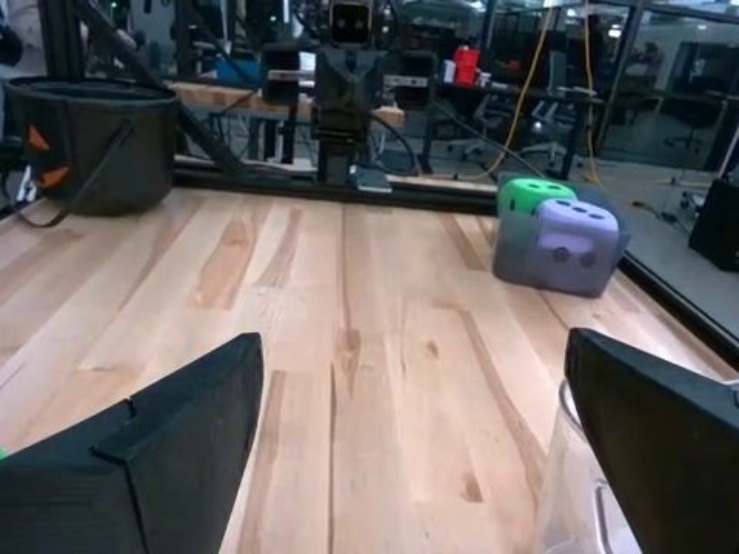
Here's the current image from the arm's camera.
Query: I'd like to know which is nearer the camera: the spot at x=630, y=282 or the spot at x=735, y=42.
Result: the spot at x=630, y=282
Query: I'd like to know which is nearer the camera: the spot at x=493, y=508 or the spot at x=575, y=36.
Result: the spot at x=493, y=508
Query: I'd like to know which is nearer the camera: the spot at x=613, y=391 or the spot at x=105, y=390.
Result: the spot at x=613, y=391
